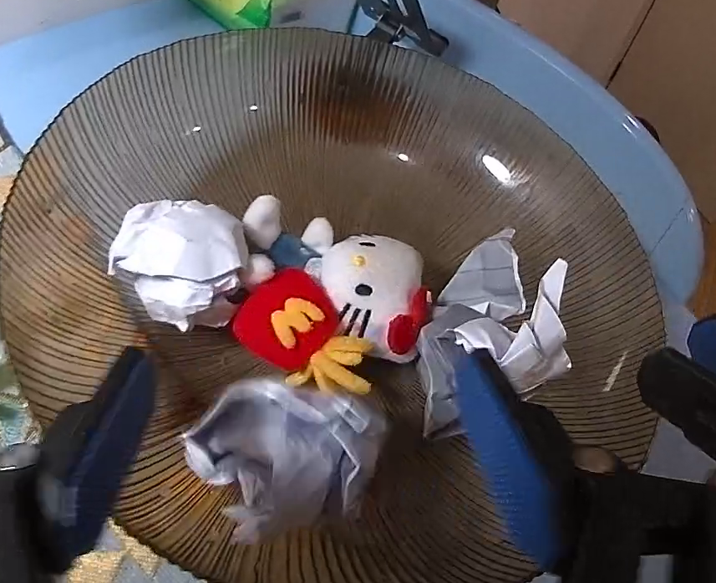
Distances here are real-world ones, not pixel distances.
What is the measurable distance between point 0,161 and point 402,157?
23.1 centimetres

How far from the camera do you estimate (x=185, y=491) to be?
0.14m

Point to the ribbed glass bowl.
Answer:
(307, 53)

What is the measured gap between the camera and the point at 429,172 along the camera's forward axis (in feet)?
0.92

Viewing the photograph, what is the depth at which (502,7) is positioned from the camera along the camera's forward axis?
88.5 cm

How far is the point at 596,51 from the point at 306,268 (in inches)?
80.02

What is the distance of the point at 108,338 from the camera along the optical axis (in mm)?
175

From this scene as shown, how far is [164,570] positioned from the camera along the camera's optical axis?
161 mm

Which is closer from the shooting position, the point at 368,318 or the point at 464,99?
the point at 368,318

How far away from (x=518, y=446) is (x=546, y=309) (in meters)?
0.11

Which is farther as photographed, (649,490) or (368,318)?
(368,318)

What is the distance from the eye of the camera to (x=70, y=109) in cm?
17.3

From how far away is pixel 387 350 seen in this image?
208mm

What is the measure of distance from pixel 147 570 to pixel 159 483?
0.187ft

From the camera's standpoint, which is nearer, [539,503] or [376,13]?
[539,503]

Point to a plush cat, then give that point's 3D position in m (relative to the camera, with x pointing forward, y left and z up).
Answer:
[358, 288], at (0.208, 0.000, 0.001)

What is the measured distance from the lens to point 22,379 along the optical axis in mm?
119

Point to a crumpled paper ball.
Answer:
(281, 456)

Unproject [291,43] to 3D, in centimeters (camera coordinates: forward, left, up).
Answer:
(24.8, 3.4, 13.1)

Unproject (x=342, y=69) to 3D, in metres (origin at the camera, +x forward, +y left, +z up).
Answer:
(0.264, 0.007, 0.122)
